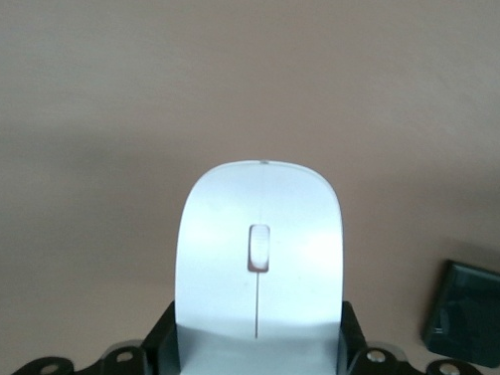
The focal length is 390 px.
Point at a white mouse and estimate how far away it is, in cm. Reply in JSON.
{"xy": [259, 255], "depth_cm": 11.8}
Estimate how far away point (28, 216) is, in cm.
34.8
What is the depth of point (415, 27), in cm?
30.7
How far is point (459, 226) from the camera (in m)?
0.331
